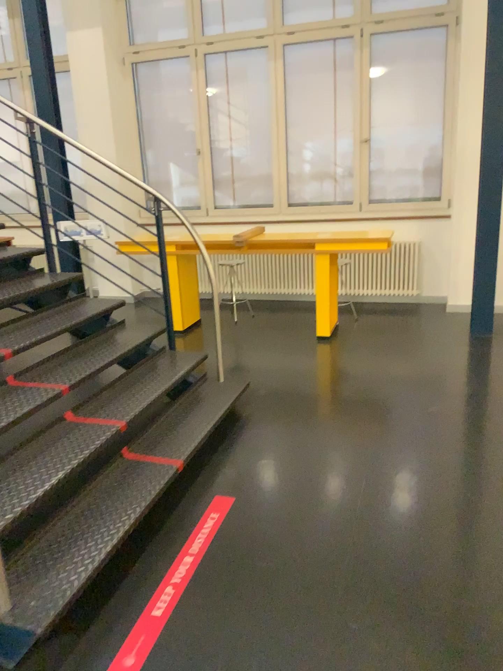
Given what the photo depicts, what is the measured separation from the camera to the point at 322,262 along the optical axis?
4.73 m

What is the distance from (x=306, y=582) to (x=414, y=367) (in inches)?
93.2

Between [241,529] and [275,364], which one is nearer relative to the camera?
[241,529]

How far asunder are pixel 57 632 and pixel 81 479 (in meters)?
0.69

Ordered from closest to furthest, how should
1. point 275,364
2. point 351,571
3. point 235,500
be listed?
point 351,571 < point 235,500 < point 275,364

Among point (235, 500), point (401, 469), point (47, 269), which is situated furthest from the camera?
point (47, 269)

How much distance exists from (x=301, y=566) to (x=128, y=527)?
26.9 inches

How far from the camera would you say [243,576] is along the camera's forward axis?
6.86 feet

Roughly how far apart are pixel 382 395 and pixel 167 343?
147 centimetres

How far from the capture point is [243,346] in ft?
15.4

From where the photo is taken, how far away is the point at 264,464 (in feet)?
9.45

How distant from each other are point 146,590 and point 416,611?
96 centimetres

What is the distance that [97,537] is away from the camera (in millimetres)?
2062

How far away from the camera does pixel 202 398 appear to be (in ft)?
11.0

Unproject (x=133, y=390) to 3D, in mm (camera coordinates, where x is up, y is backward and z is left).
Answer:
(-345, -3074, 645)

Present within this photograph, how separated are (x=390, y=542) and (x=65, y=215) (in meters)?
2.97

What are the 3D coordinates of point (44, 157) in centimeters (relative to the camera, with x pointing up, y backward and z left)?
(115, -375, 139)

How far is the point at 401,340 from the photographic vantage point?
4680 mm

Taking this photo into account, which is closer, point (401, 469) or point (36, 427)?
point (36, 427)

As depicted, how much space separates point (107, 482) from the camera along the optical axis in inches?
97.3

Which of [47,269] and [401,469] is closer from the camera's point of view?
[401,469]

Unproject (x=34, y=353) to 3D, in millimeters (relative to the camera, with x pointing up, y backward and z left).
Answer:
(-137, -2955, 1150)

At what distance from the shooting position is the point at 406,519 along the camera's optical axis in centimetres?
236
